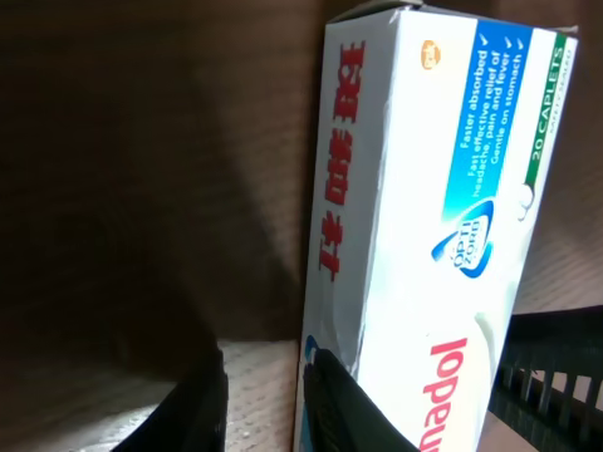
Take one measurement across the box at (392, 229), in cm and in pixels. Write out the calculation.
Real size ≈ 5.0 cm
Edges: (311, 223), (529, 240)
Size in the image = √((529 − 311)² + (240 − 223)²) = 219 px
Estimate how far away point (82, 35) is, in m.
0.068
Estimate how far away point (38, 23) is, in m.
0.065
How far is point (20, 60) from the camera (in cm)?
6.5
